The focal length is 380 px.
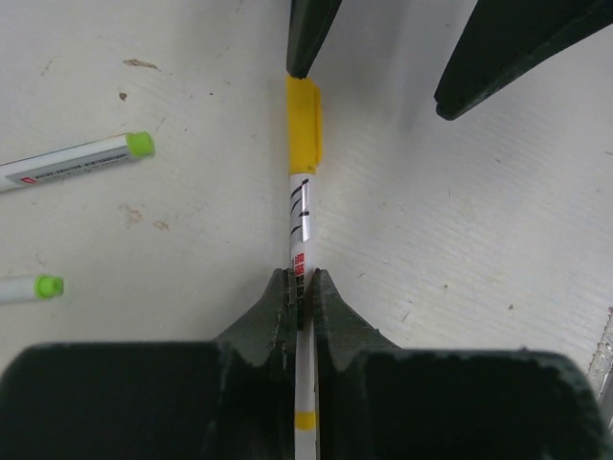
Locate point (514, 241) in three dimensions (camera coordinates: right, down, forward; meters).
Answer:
(0.090, 0.004, 0.161)

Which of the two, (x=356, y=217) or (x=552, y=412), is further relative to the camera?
(x=356, y=217)

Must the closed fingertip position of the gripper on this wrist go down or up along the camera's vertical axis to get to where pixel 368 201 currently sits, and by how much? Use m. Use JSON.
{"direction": "up", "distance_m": 0.032}

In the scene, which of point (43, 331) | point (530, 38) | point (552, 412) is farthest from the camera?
point (43, 331)

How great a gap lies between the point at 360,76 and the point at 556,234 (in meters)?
0.110

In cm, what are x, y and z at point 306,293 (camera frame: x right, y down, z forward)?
(0.0, 2.3, 14.7)

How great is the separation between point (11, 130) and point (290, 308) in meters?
0.150

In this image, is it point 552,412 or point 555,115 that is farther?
point 555,115

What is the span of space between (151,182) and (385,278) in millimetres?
107

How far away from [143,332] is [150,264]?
28 mm

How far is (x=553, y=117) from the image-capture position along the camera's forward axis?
16.7 centimetres

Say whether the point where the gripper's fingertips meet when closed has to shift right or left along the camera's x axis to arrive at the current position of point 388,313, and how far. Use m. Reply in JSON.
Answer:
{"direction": "right", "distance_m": 0.034}

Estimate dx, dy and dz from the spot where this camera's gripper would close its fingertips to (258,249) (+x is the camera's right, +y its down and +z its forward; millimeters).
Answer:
(-21, -11, 9)

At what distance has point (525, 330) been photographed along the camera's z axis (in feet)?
0.516

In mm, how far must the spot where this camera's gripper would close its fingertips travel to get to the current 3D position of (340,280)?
16

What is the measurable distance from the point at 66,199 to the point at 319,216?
0.108 meters

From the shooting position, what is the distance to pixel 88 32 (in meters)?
0.166

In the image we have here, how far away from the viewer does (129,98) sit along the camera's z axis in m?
0.163

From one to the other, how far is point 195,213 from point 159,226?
16 mm

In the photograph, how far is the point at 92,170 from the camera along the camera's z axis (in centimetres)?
15.9

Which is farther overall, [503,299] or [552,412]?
[503,299]

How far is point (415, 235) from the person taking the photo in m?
0.160

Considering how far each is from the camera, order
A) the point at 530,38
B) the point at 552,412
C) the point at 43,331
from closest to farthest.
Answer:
the point at 552,412
the point at 530,38
the point at 43,331

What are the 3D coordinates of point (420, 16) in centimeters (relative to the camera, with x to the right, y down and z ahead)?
(5.2, -10.0, 17.1)

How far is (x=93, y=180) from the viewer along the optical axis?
0.159 metres

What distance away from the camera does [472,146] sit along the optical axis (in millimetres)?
165

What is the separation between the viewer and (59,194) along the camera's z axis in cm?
15.8
